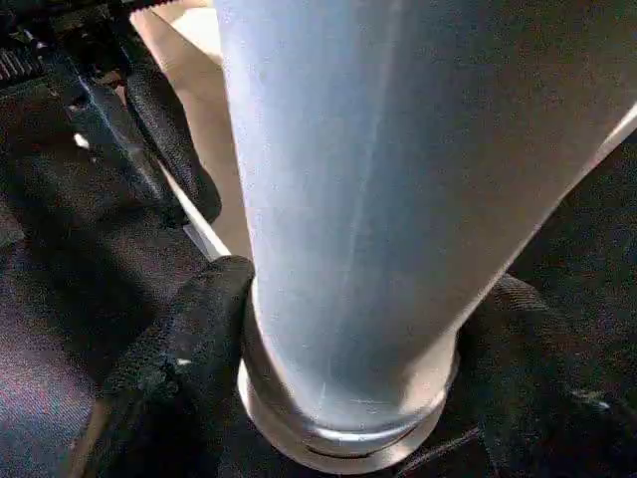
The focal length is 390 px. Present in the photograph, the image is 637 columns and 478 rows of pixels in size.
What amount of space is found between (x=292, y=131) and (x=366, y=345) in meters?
0.039

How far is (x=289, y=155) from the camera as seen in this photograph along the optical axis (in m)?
0.048

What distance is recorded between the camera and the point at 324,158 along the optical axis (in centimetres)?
4.6

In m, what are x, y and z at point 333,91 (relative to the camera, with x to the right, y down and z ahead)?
(0.001, -0.016, 0.041)

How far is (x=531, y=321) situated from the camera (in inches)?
2.86

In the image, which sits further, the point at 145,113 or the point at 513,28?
the point at 145,113

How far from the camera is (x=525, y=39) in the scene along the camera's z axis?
1.35 inches

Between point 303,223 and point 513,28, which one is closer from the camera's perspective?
point 513,28

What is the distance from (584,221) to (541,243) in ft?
0.083

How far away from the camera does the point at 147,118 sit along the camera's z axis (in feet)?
0.662

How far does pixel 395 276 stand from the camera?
5.5cm

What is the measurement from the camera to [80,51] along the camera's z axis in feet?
0.605

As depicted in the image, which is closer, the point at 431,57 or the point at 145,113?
the point at 431,57

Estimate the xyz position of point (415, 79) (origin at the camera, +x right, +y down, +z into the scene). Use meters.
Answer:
(0.009, -0.016, 0.038)

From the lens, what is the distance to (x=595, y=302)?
0.156m

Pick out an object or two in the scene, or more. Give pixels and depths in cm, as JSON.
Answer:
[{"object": "tube", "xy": [378, 199], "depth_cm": 4.7}]

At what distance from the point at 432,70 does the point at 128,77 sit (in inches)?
8.14
